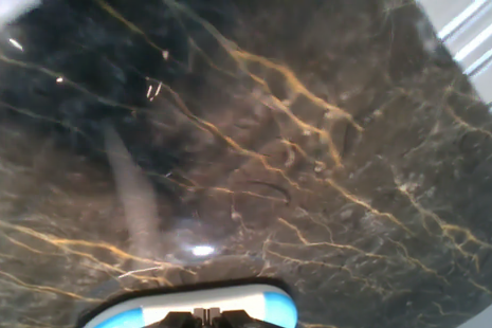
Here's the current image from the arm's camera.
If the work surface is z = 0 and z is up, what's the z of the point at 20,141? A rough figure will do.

0 cm

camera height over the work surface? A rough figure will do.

19 cm

